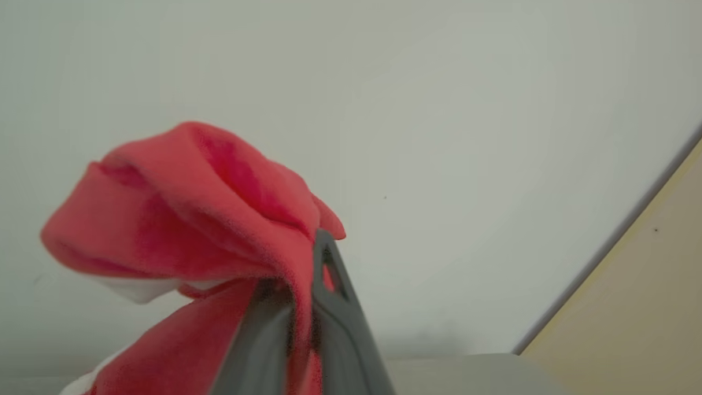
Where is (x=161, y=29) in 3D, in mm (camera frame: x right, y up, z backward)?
(-149, 133, -291)

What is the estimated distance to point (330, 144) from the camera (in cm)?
43.6

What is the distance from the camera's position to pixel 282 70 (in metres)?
0.358

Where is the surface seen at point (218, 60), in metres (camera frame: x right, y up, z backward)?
(-0.114, 0.117, -0.321)

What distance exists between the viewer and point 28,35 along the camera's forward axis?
254 millimetres

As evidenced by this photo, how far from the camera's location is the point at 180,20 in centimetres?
29.4

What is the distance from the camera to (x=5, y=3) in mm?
243

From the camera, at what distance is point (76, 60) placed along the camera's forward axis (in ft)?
0.896

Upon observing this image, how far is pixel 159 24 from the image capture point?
289 millimetres

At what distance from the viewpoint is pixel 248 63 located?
33.5 cm

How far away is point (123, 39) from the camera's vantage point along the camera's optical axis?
0.925 feet
